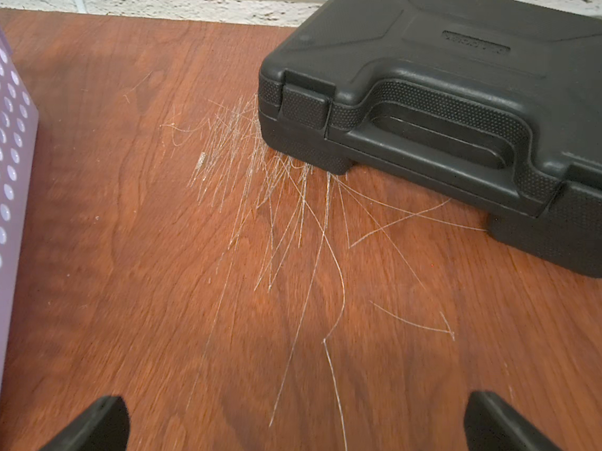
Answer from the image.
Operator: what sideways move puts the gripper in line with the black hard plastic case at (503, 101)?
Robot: To line the gripper up with the black hard plastic case, it needs to move 105 mm to the right.
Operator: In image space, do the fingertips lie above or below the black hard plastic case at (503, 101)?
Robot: The fingertips appear below the black hard plastic case at (503, 101) in the picture.
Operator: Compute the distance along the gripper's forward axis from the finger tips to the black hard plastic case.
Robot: The black hard plastic case lies ahead of the gripper tips, along the gripper axis, by 131 mm.
